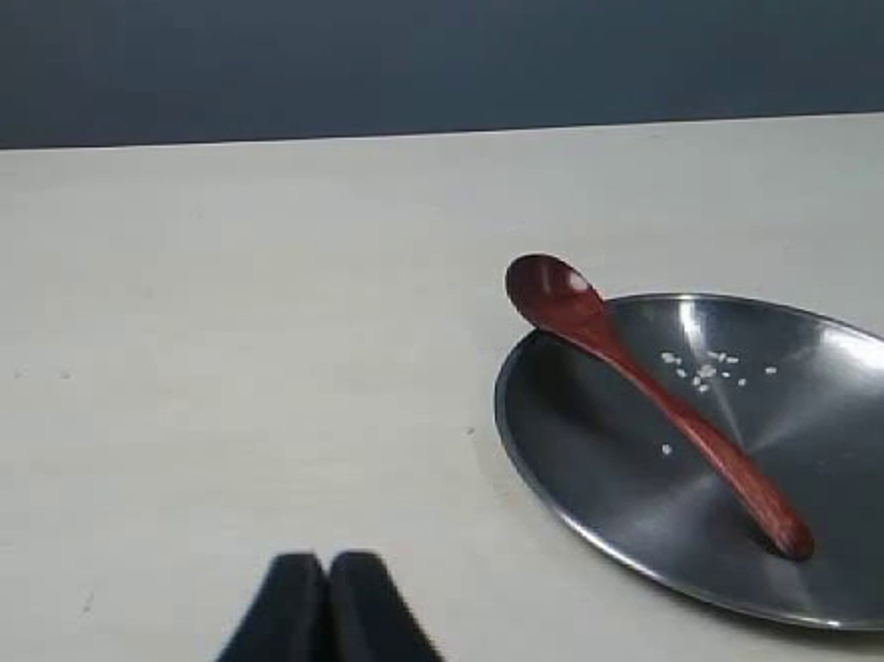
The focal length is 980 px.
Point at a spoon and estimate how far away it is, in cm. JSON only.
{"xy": [549, 292], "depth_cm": 44.4}
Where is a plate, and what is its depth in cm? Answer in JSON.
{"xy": [843, 415], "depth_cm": 40.8}
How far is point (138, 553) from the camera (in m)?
0.350
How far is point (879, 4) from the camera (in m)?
0.854
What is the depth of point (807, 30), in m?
0.862
